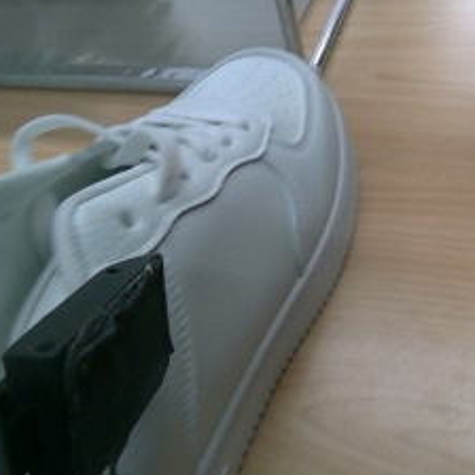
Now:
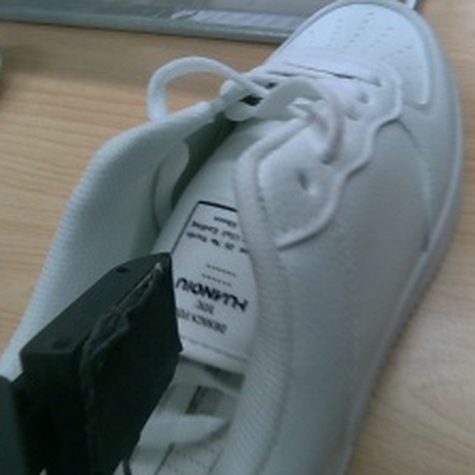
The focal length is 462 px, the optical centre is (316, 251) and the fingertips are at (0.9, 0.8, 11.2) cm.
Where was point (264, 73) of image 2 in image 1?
[138, 124]
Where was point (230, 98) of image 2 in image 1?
[96, 149]
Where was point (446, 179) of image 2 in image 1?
[326, 209]
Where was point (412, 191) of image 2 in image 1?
[275, 222]
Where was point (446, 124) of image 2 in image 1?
[321, 159]
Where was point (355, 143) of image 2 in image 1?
[201, 182]
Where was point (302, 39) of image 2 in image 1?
[194, 91]
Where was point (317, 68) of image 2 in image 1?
[191, 117]
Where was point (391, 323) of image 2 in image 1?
[261, 350]
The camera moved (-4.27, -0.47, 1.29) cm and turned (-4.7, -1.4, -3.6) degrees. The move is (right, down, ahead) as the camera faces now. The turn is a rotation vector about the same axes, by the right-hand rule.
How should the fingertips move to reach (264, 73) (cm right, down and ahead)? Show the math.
Same point in image 1: (138, 124)
Lens distortion: small
With the camera's turn undone = (138, 124) rotated by (4.7, 1.4, 3.6) degrees = (156, 73)
Parallax in x = 156 - 264 = -108 px
Pixels from centre = 156 - 316 = -160 px
Depth = (focal length · move right - pixels from centre · move ahead) / parallax = (462 · (-4.27) - (-160) · 1.29) / (-108) = (-1972.74 - (-206.4)) / (-108) = -1766.34 / (-108) = 16.4 cm
Right of the camera = (x - centre x) · depth / focal length = (264 - 316) · 16.4 / 462 = -1.8 cm
Down from the camera = (y - centre y) · depth / focal length = (73 - 251) · 16.4 / 462 = -6.3 cm
From the fingertips = (right, down, depth) - fingertips = (-1.8, -6.3, 16.4) - (0.9, 0.8, 11.2) = (-2.7, -7.1, 5.2) cm
Between the fingers? no
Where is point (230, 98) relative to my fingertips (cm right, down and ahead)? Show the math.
Same point in image 1: (96, 149)
Lens distortion: small
With the camera's turn undone = (96, 149) rotated by (4.7, 1.4, 3.6) degrees = (113, 96)
Parallax in x = 113 - 230 = -117 px
Pixels from centre = 113 - 316 = -203 px
Depth = (focal length · move right - pixels from centre · move ahead) / parallax = (462 · (-4.27) - (-203) · 1.29) / (-117) = (-1972.74 - (-261.87)) / (-117) = -1710.87 / (-117) = 14.6 cm
Right of the camera = (x - centre x) · depth / focal length = (230 - 316) · 14.6 / 462 = -2.7 cm
Down from the camera = (y - centre y) · depth / focal length = (98 - 251) · 14.6 / 462 = -4.8 cm
From the fingertips = (right, down, depth) - fingertips = (-2.7, -4.8, 14.6) - (0.9, 0.8, 11.2) = (-3.6, -5.6, 3.4) cm
Between the fingers? no
